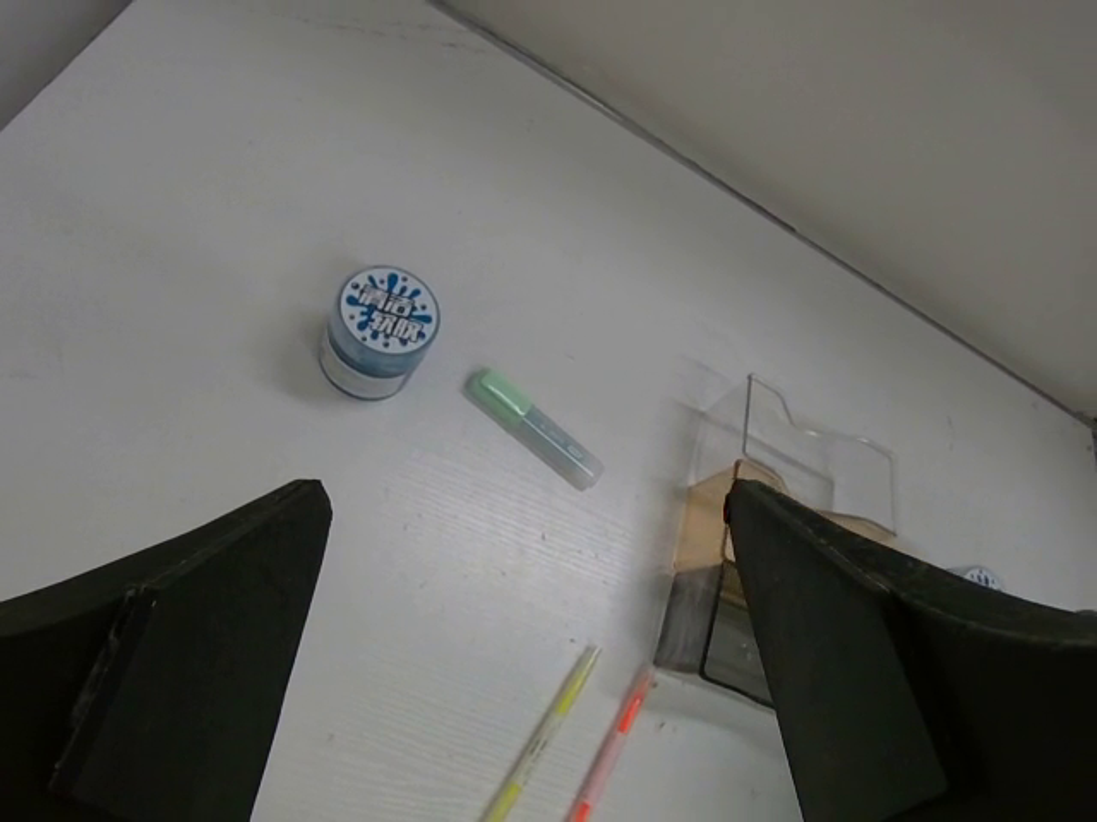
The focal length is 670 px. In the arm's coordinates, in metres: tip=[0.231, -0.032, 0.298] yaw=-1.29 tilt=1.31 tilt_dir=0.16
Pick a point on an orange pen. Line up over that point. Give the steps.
Orange pen: pixel (614, 745)
Going straight down, the gripper lands at: (339, 625)
Offset right in the picture ≈ 0.185 m
Offset up in the picture ≈ -0.071 m
Picture right, in the arm's axes = (cos(yaw), sin(yaw)) = (cos(-1.29), sin(-1.29)) = (0.277, -0.961)
Picture up, in the arm's axes = (-sin(yaw), cos(yaw)) = (0.961, 0.277)
Move = offset right × picture right + offset up × picture up = 0.185 × (0.277, -0.961) + (-0.071) × (0.961, 0.277) = (-0.017, -0.197) m
Target = tip + move = (0.231, -0.032) + (-0.017, -0.197) = (0.214, -0.229) m
Length of the move = √((-0.017)² + (-0.197)²) = 0.198 m
Already lined up (within 0.02 m)? 0.198 ≥ 0.02, so no
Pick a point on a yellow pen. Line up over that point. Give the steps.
Yellow pen: pixel (545, 737)
Going straight down, the gripper lands at: (339, 625)
Offset right in the picture ≈ 0.136 m
Offset up in the picture ≈ -0.064 m
Picture right, in the arm's axes = (cos(yaw), sin(yaw)) = (cos(-1.29), sin(-1.29)) = (0.277, -0.961)
Picture up, in the arm's axes = (-sin(yaw), cos(yaw)) = (0.961, 0.277)
Move = offset right × picture right + offset up × picture up = 0.136 × (0.277, -0.961) + (-0.064) × (0.961, 0.277) = (-0.024, -0.148) m
Target = tip + move = (0.231, -0.032) + (-0.024, -0.148) = (0.207, -0.180) m
Length of the move = √((-0.024)² + (-0.148)²) = 0.150 m
Already lined up (within 0.02 m)? 0.150 ≥ 0.02, so no
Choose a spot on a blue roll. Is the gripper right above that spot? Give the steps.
Blue roll: pixel (379, 331)
Going straight down, the gripper lands at: (339, 625)
Offset right in the picture ≈ -0.005 m (measured in the arm's xy plane; from this camera angle, the point appears right of the landing spot)
Offset up in the picture ≈ 0.161 m
Picture right, in the arm's axes = (cos(yaw), sin(yaw)) = (cos(-1.29), sin(-1.29)) = (0.277, -0.961)
Picture up, in the arm's axes = (-sin(yaw), cos(yaw)) = (0.961, 0.277)
Move = offset right × picture right + offset up × picture up = -0.005 × (0.277, -0.961) + 0.161 × (0.961, 0.277) = (0.153, 0.049) m
Target = tip + move = (0.231, -0.032) + (0.153, 0.049) = (0.384, 0.017) m
Length of the move = √(0.153² + 0.049²) = 0.161 m
Lined up (within 0.02 m)? 0.161 ≥ 0.02, so no
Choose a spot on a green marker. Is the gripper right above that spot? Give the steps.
Green marker: pixel (533, 428)
Going straight down, the gripper lands at: (339, 625)
Offset right in the picture ≈ 0.120 m
Offset up in the picture ≈ 0.141 m
Picture right, in the arm's axes = (cos(yaw), sin(yaw)) = (cos(-1.29), sin(-1.29)) = (0.277, -0.961)
Picture up, in the arm's axes = (-sin(yaw), cos(yaw)) = (0.961, 0.277)
Move = offset right × picture right + offset up × picture up = 0.120 × (0.277, -0.961) + 0.141 × (0.961, 0.277) = (0.169, -0.076) m
Target = tip + move = (0.231, -0.032) + (0.169, -0.076) = (0.400, -0.108) m
Length of the move = √(0.169² + (-0.076)²) = 0.185 m
Lined up (within 0.02 m)? 0.185 ≥ 0.02, so no
